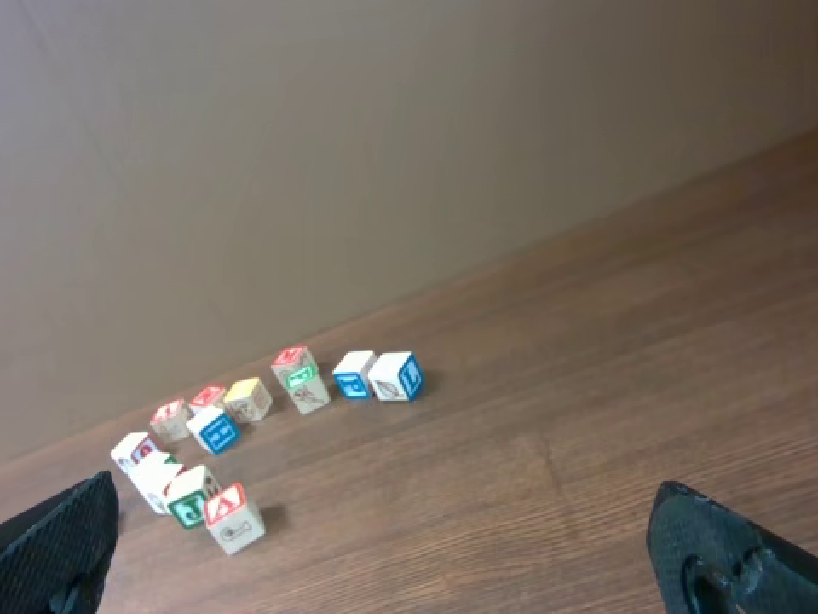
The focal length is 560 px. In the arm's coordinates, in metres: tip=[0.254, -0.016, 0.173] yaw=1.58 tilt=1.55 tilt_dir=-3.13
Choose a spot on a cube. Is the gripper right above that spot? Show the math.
Cube: at (394, 372)
Going straight down, the gripper lands: below the image
Offset right in the image ≈ -0.057 m
Offset up in the image ≈ 0.308 m
Image right, in the arm's axes = (cos(yaw), sin(yaw)) = (cos(1.58), sin(1.58)) = (-0.009, 1.000)
Image up, in the arm's axes = (-sin(yaw), cos(yaw)) = (-1.000, -0.009)
Move = offset right × image right + offset up × image up = -0.057 × (-0.009, 1.000) + 0.308 × (-1.000, -0.009) = (-0.307, -0.060) m
New position = tip + move = (0.254, -0.016) + (-0.307, -0.060) = (-0.053, -0.076) m
Length of the move = √((-0.307)² + (-0.060)²) = 0.313 m
Lined up (within 0.02 m)? 0.313 ≥ 0.02, so no
